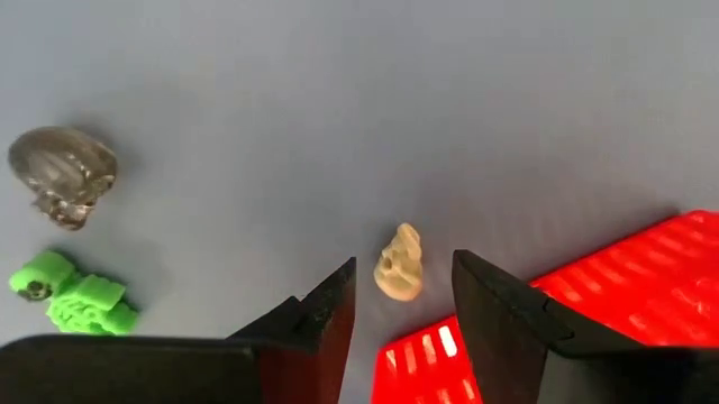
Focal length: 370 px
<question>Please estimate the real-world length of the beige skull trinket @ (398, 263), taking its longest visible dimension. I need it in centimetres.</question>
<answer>It's about 2.2cm long.</answer>
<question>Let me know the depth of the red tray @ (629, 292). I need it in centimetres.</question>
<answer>That's 10.6cm.</answer>
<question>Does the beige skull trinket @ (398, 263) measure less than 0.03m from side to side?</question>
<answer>Yes</answer>
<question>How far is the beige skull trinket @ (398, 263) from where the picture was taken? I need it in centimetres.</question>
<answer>Depth: 10.8cm.</answer>
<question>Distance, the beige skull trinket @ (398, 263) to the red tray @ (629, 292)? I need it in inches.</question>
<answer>Just about 2.7in.</answer>
